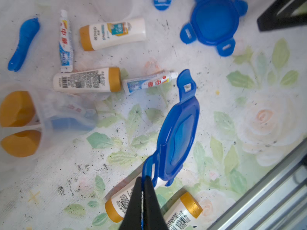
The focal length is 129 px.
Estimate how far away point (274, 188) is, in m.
0.237
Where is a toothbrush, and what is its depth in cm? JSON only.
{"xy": [24, 44], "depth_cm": 24.3}
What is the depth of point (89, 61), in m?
0.250
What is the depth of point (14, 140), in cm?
13.6
